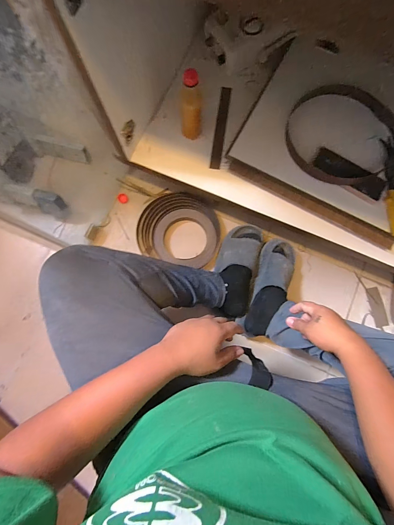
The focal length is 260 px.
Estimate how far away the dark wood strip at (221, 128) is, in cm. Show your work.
Endpoints: (226, 86), (214, 169)
Real size ~ 22.6 cm
Apparent size = sqrt((226 - 214)**2 + (169 - 86)**2) = 84 px
Depth = focal length * real size / apparent size = 260 * 22.6 / 84 = 70.0 cm
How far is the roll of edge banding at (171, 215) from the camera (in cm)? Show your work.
Endpoints: (136, 230), (220, 230)
Real size ~ 24.7 cm
Apparent size = 220 - 136 = 84 px
Depth = focal length * real size / apparent size = 260 * 24.7 / 84 = 76.5 cm
